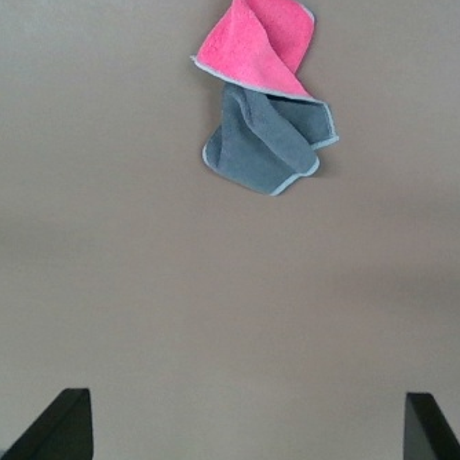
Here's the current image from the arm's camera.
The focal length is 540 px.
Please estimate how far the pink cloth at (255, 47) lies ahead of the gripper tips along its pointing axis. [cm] 34.9 cm
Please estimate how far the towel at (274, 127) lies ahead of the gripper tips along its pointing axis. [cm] 37.0 cm
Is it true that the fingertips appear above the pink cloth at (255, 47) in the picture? no
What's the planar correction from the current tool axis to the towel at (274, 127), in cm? 0.1 cm to the right, 9.7 cm up
